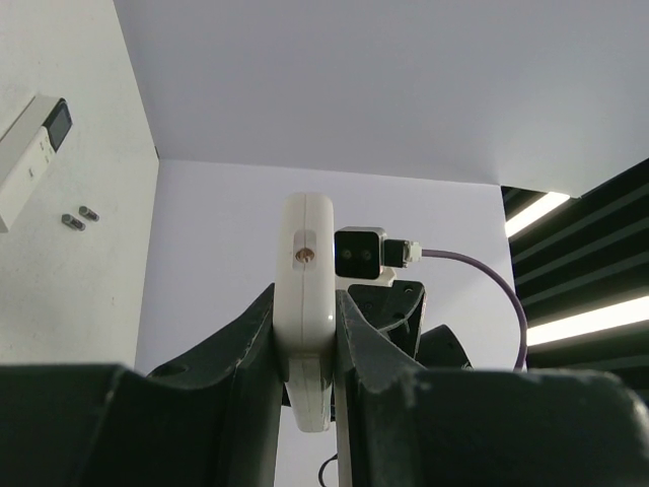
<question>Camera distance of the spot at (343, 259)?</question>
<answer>13.5 inches</answer>
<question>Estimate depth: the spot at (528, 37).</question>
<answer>26.9 inches</answer>
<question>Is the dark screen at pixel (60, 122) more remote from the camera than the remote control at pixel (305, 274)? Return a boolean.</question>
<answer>True</answer>
